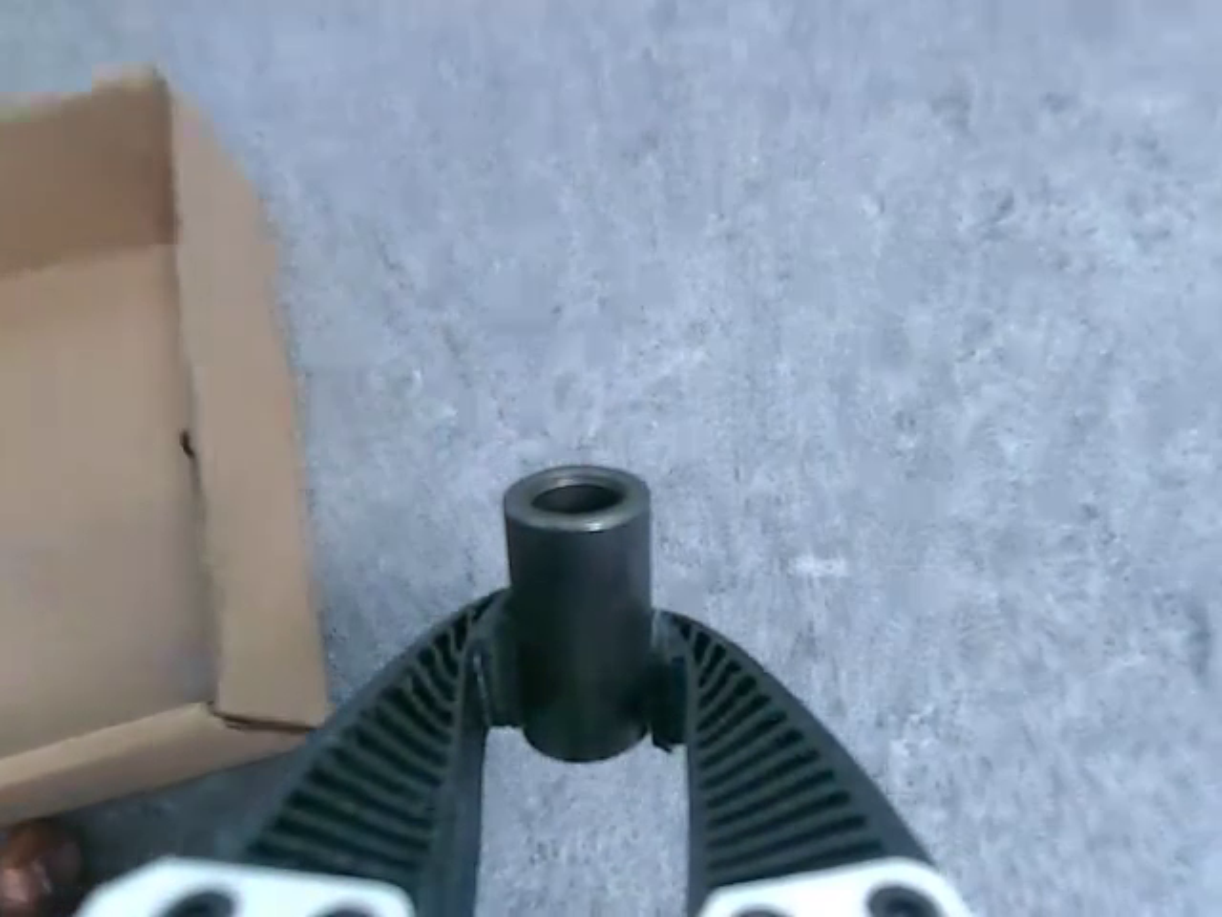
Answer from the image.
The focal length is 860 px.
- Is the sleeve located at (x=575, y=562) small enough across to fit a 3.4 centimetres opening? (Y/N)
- Y.
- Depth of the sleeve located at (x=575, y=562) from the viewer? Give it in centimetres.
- ~10.8 centimetres.
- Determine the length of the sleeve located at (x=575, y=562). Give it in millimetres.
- ~40 millimetres.
